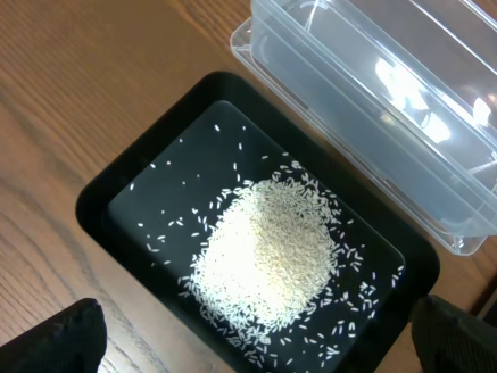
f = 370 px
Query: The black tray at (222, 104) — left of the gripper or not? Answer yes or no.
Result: Yes.
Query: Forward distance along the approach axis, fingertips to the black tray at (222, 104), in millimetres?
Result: 296 millimetres.
